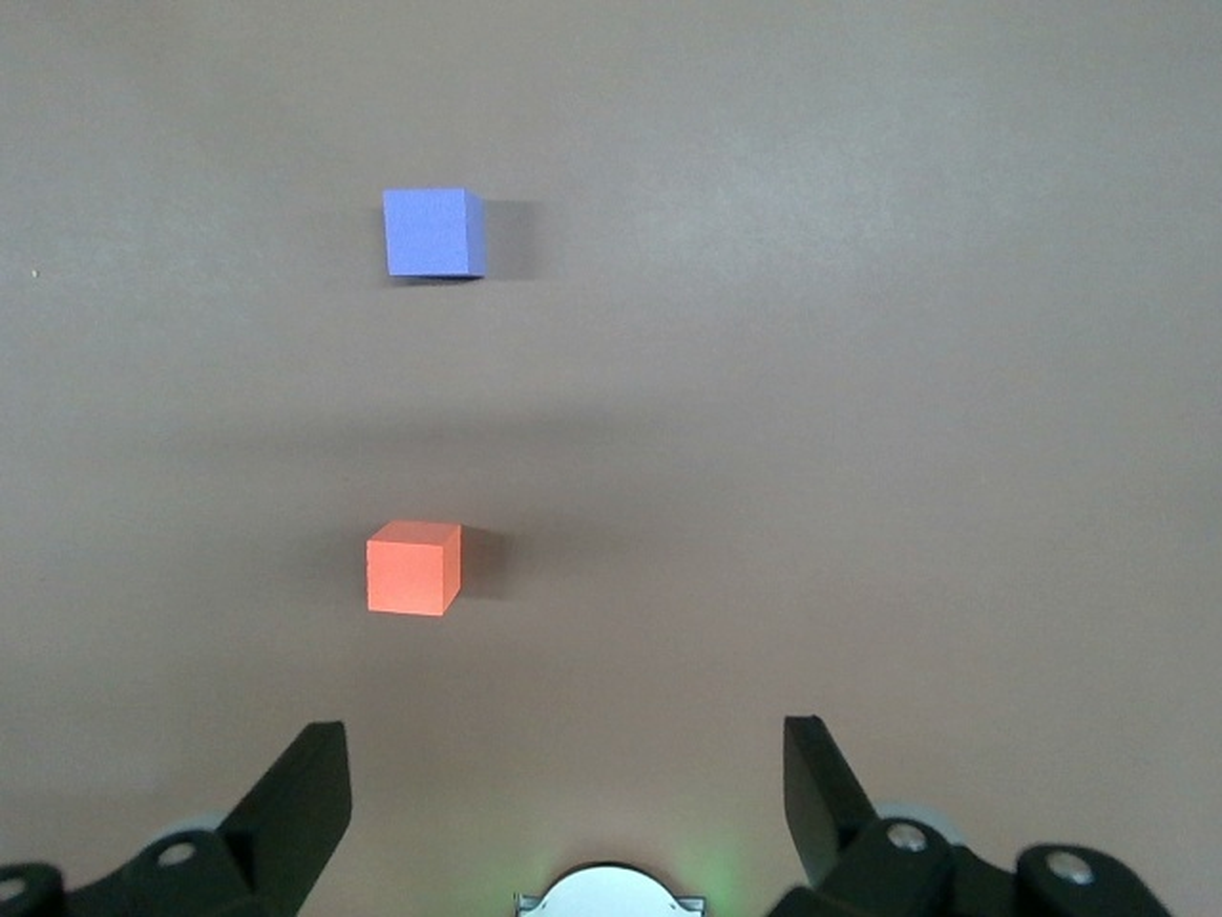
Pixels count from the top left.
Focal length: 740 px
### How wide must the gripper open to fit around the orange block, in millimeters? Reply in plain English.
73 mm, roughly.

